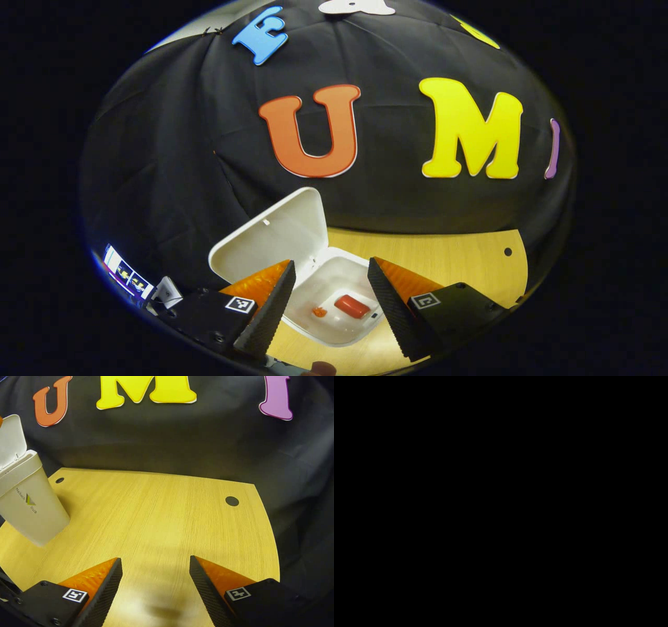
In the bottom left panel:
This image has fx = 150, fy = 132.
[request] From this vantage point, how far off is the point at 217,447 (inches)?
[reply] Close to 18.7 inches.
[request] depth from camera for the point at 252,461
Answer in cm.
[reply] The depth is 48.4 centimetres.
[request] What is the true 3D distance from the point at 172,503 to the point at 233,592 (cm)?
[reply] Around 45.1 centimetres, point to point.
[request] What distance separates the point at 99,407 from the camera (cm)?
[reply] Approximately 39.6 centimetres.
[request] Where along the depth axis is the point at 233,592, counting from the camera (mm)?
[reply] It's roughly 70 millimetres from the lens.
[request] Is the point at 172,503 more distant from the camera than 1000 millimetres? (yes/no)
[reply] no
